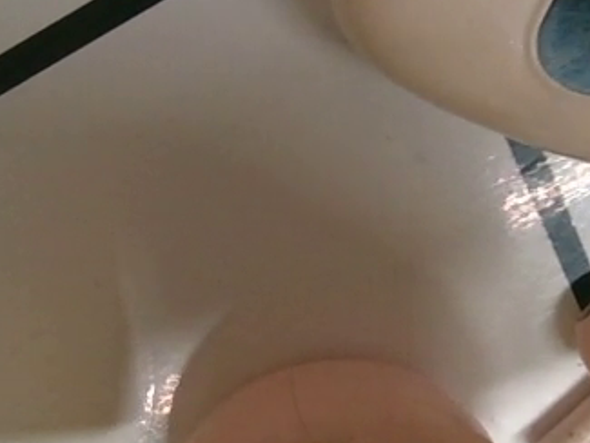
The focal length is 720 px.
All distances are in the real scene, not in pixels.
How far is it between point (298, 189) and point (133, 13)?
0.030 metres

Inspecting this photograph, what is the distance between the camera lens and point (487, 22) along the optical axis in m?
0.068

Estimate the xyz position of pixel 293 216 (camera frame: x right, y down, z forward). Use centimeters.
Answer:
(0.0, -0.1, 9.6)

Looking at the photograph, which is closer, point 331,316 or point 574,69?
point 574,69

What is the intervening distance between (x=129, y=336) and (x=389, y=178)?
0.137ft

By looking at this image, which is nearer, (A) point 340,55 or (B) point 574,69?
(B) point 574,69

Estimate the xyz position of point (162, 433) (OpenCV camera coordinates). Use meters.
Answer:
(-0.019, 0.031, 0.106)

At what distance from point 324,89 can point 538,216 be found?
0.116ft

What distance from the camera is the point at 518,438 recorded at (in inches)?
4.43

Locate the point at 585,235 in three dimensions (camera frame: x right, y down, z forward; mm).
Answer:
(42, 2, 101)

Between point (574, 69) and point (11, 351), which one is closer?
point (574, 69)

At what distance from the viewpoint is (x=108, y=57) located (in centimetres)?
8.7

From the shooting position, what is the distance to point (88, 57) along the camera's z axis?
0.285ft

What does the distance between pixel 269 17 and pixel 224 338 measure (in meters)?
0.044

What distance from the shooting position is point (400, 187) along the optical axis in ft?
0.315

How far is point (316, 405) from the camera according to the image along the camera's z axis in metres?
0.092

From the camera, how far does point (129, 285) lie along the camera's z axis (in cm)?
9.7

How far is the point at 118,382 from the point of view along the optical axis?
102mm

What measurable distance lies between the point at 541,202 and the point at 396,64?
38 millimetres

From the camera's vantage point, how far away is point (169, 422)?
0.345ft
